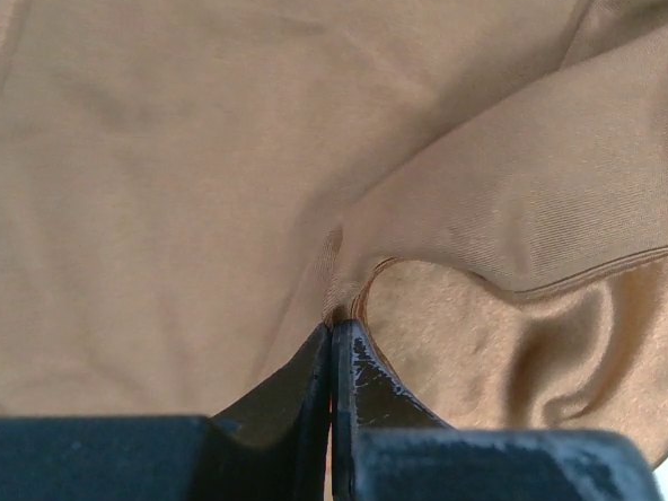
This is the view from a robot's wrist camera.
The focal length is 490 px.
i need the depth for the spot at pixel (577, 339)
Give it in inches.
6.3

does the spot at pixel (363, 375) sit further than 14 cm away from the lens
No

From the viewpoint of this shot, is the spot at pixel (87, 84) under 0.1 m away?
No

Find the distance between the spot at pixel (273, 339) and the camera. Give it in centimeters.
17.2

